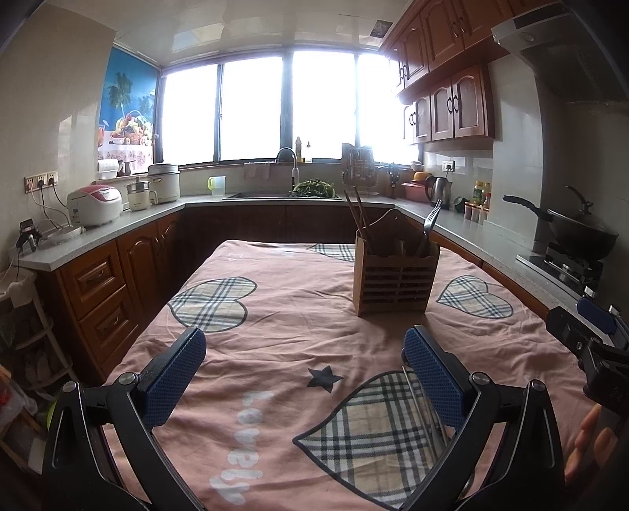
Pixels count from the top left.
[request] How much distance lies between the point at x=383, y=87 and the pink tablecloth seen at x=283, y=326, point to point?
[1] 23.9 inches
[2] 11.8 inches
[3] 97.3 inches
[4] 48.2 inches
[reply] 3
[request] How far from the point at x=329, y=139 is the point at x=203, y=380?
[1] 88.0 inches
[2] 42.8 inches
[3] 373.0 inches
[4] 181.2 inches
[reply] 1
[request] Which is closer to the camera if you compare the point at x=306, y=306 and the pink tablecloth seen at x=283, y=326?
[1] the point at x=306, y=306
[2] the pink tablecloth seen at x=283, y=326
[reply] 2
[request] what is distance of the point at x=365, y=269 to the camera
[1] 15.6 inches
[2] 10.8 inches
[reply] 1
[request] Estimate the distance from the camera to the point at x=383, y=87.
[1] 112.5 inches
[2] 73.7 inches
[reply] 2
